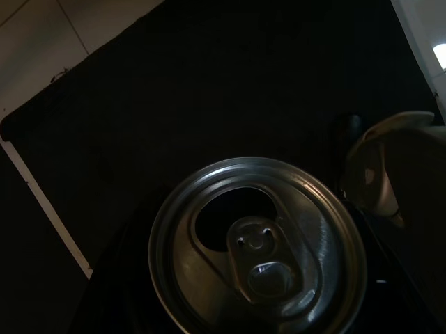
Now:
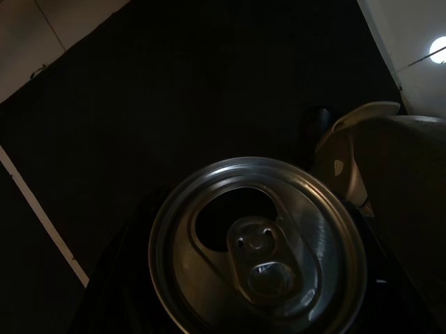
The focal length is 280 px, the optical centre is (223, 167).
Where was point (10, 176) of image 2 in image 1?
[25, 182]
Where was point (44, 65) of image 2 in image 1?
[65, 69]
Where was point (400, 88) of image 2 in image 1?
[435, 95]
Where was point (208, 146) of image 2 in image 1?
[232, 153]
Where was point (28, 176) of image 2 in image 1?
[43, 182]
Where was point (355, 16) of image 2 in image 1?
[390, 21]
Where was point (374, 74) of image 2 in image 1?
[409, 81]
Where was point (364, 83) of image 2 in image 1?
[398, 90]
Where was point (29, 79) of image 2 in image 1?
[49, 83]
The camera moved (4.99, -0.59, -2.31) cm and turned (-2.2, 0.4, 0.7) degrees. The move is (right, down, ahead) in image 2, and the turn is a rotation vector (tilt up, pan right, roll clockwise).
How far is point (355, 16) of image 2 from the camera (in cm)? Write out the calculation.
In image 1: (390, 21)
Lens distortion: small
With the camera's turn undone = (390, 21) rotated by (2.2, -0.4, -0.7) degrees = (389, 6)
Parallax in x = 389 - 355 = 34 px
Pixels from centre = 389 - 223 = 166 px
Depth = (focal length * move right - pixels from centre * move ahead) / parallax = (280 * 4.99 - 166 * (-2.31)) / 34 = (1397.2 - (-383.46)) / 34 = 1780.66 / 34 = 52.4 cm
